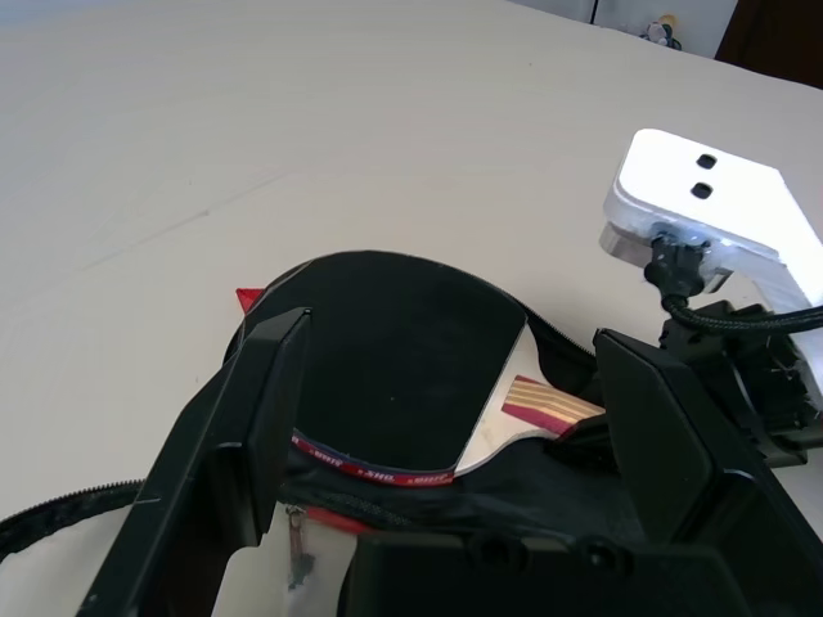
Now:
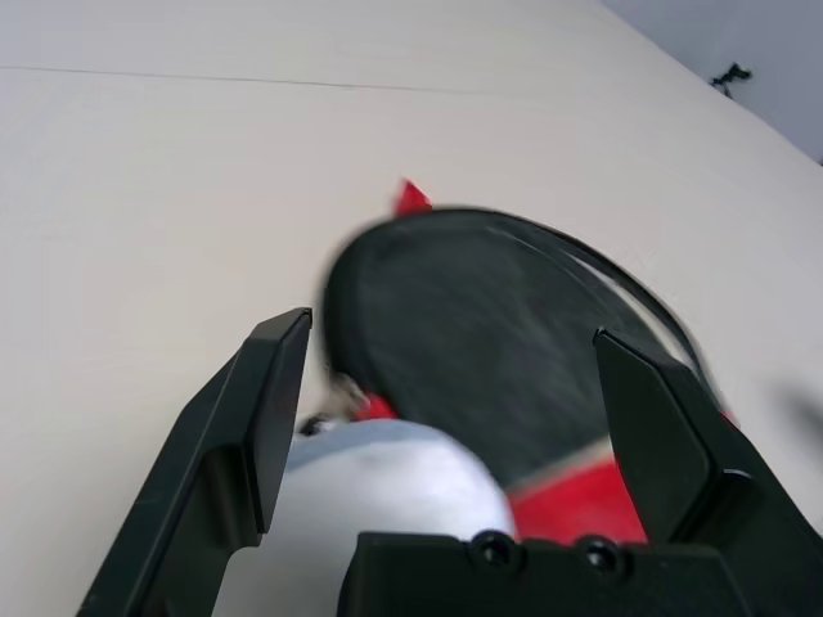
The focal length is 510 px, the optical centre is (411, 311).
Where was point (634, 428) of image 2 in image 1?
on the gripper
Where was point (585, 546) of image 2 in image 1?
on the gripper
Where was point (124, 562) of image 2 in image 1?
on the gripper
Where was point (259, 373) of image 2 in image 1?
on the gripper
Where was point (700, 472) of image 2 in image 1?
on the gripper
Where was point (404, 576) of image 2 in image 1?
on the gripper
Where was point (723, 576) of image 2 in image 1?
on the gripper
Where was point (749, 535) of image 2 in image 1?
on the gripper
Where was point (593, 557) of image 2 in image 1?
on the gripper
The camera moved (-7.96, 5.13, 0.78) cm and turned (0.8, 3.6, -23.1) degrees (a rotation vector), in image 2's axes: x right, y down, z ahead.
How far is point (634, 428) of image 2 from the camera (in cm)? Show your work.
In image 1: it moves with the camera, so can't triangulate
Depth ≈ 10.5 cm
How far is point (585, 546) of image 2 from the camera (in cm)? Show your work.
In image 1: it moves with the camera, so can't triangulate
Depth ≈ 6.1 cm
